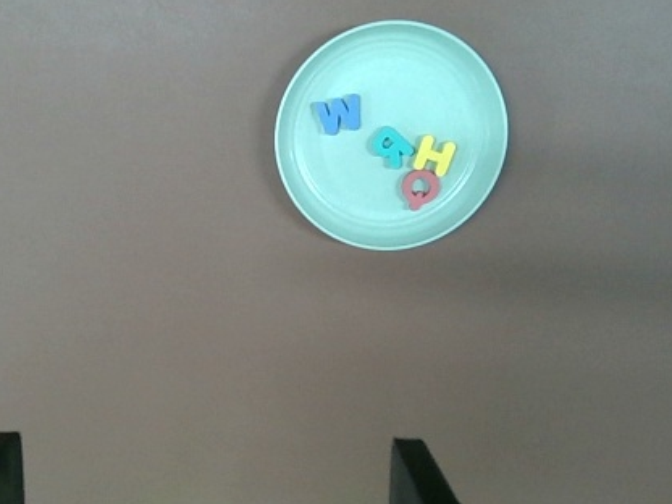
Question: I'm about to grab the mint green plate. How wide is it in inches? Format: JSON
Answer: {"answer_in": 7.8}

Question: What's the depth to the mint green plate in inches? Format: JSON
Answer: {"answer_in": 21.7}

